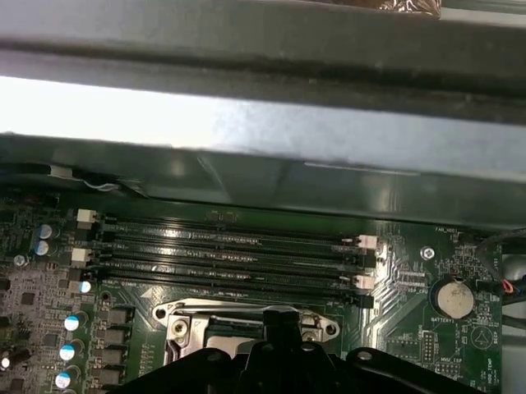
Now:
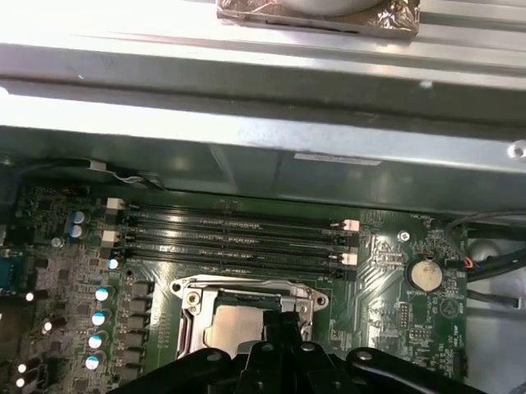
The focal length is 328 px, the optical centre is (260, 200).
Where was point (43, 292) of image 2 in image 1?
[4, 319]
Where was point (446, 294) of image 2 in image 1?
[478, 321]
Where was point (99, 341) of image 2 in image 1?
[67, 380]
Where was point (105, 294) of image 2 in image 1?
[75, 323]
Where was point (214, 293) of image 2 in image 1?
[205, 321]
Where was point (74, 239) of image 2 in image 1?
[40, 257]
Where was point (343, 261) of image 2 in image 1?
[358, 284]
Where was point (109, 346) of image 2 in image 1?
[81, 384]
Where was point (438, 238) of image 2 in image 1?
[467, 255]
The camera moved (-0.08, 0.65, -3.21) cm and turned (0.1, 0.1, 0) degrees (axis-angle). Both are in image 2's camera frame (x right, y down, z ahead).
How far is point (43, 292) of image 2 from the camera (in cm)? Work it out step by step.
Match in image 1: (4, 319)
Lens distortion: small
Corrected for the turn = (4, 319) rotated by (-0.1, -0.1, 0) degrees = (3, 320)
Shift in x = 3 - 43 = -40 px
Pixels from centre = 3 - 260 = -257 px
Depth = (focal length · move right - pixels from centre · move ahead) / shift = (328 · (-0.08) - (-257) · (-3.21)) / (-40) = (-26.24 - 824.97) / (-40) = -851.21 / (-40) = 21.3 cm
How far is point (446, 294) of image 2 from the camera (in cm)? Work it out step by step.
Match in image 1: (478, 321)
Lens distortion: small
Corrected for the turn = (478, 321) rotated by (-0.1, -0.1, 0) degrees = (477, 322)
Shift in x = 477 - 446 = 31 px
Pixels from centre = 477 - 260 = 217 px
Depth = (focal length · move right - pixels from centre · move ahead) / shift = (328 · (-0.08) - 217 · (-3.21)) / 31 = (-26.24 - (-696.57)) / 31 = 670.33 / 31 = 21.6 cm
